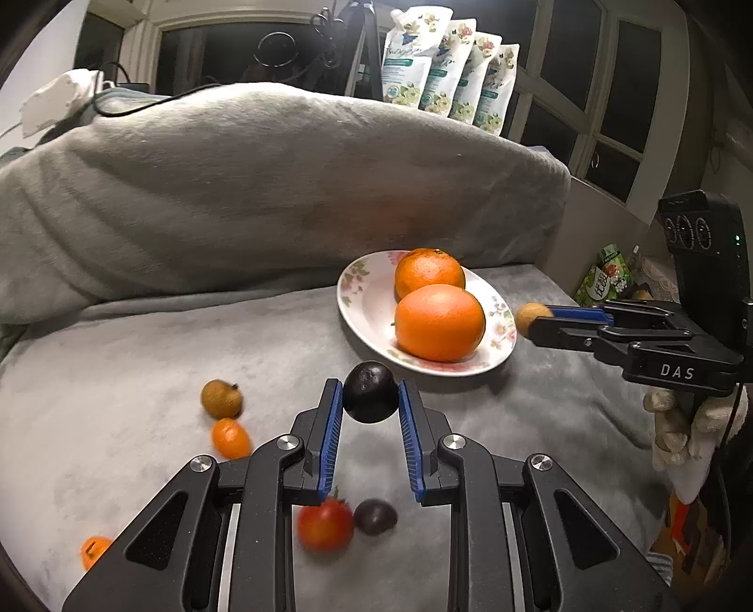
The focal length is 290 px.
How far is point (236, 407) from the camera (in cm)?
17.3
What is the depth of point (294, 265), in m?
0.279
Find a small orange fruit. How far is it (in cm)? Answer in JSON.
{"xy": [440, 321], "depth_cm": 21.0}
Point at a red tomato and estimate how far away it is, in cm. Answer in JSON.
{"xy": [325, 527], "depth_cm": 11.7}
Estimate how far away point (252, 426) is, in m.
0.175
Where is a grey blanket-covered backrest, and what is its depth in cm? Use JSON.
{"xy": [262, 185], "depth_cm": 20.2}
